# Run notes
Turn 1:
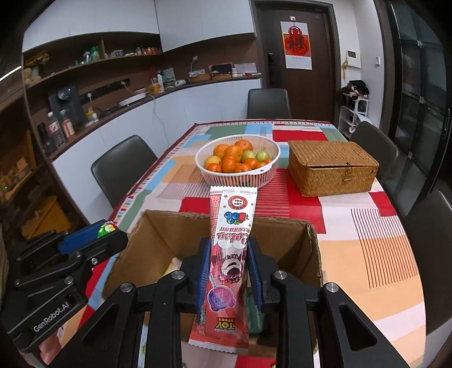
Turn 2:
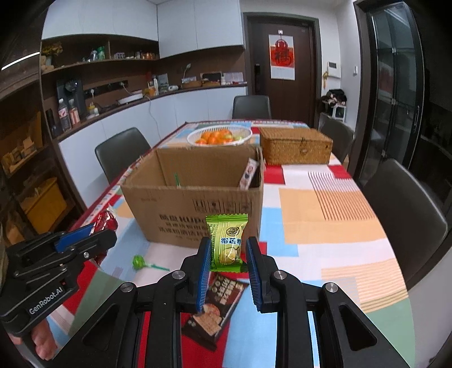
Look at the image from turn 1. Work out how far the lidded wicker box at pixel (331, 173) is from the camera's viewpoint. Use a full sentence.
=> The camera sees the lidded wicker box at pixel (331, 173) at a depth of 365mm.
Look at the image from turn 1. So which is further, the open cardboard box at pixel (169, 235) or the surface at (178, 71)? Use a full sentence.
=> Between the surface at (178, 71) and the open cardboard box at pixel (169, 235), the one that lies farther from the camera is the surface at (178, 71).
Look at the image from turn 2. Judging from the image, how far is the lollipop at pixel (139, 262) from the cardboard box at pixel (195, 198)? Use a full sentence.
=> The distance separating the lollipop at pixel (139, 262) and the cardboard box at pixel (195, 198) is roughly 174mm.
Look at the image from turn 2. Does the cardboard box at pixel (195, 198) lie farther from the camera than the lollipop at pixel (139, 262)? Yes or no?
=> No
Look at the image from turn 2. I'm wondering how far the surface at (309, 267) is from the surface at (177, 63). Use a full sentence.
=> Taking depth into account, the surface at (177, 63) and the surface at (309, 267) are 2494mm apart.
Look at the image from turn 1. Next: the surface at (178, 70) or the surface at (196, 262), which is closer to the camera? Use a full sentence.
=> Depth-wise, of the surface at (178, 70) and the surface at (196, 262), the nearer is the surface at (196, 262).
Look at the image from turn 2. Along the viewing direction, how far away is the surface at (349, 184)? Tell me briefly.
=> The depth of the surface at (349, 184) is 450mm.
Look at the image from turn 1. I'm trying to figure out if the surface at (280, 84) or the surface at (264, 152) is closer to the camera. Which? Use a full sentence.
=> Between the surface at (280, 84) and the surface at (264, 152), the one more in the foreground is the surface at (264, 152).
